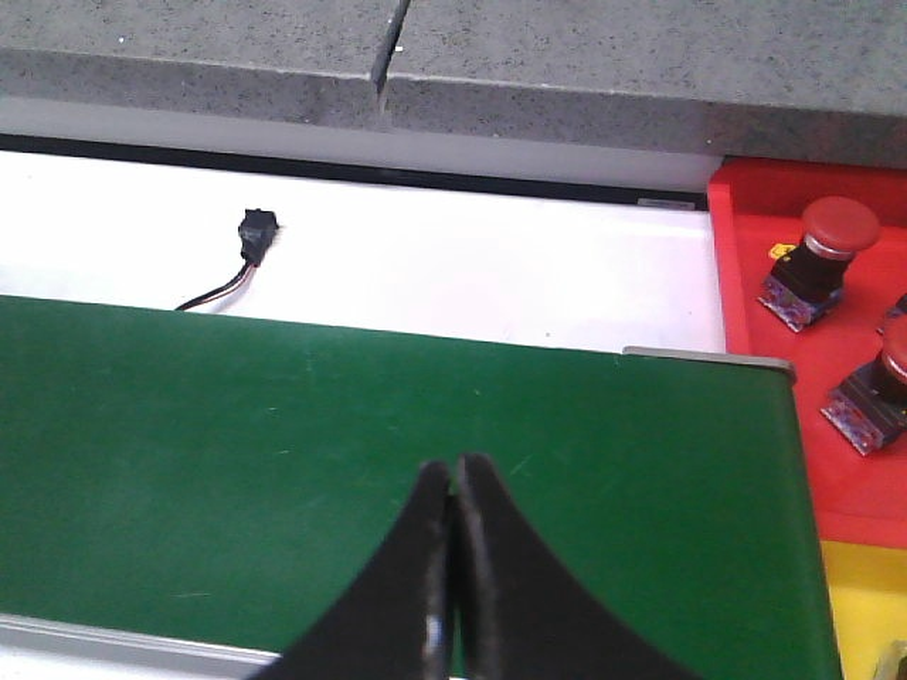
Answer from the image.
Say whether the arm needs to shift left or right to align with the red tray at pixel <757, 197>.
Right.

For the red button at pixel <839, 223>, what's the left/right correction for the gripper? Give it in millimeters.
Right by 197 millimeters.

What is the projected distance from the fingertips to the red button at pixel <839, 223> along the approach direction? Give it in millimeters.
~263 millimeters.

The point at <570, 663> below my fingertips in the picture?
Yes.

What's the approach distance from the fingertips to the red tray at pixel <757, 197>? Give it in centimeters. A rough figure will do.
~36 centimeters.

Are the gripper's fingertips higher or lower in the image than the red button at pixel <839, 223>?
Lower.

